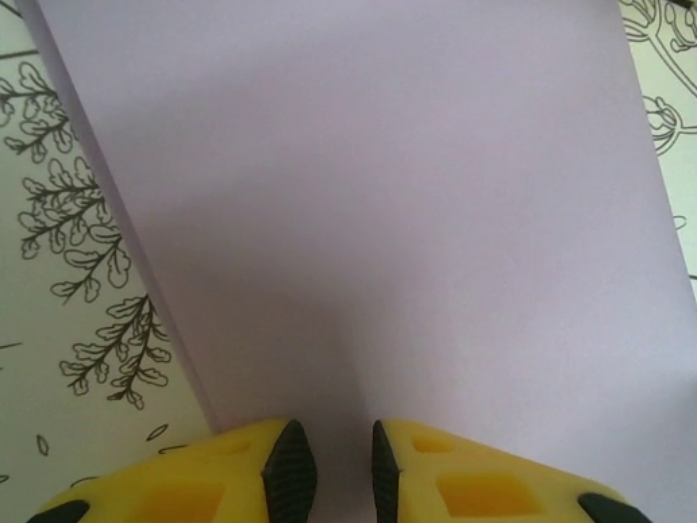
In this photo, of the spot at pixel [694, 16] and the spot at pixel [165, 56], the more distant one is the spot at pixel [694, 16].
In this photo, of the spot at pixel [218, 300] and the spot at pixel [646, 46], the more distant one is the spot at pixel [646, 46].
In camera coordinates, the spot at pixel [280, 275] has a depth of 8.6 centimeters.
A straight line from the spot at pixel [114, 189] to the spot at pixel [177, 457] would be 4.0 centimeters long.
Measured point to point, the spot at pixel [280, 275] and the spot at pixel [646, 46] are 8.5 centimeters apart.
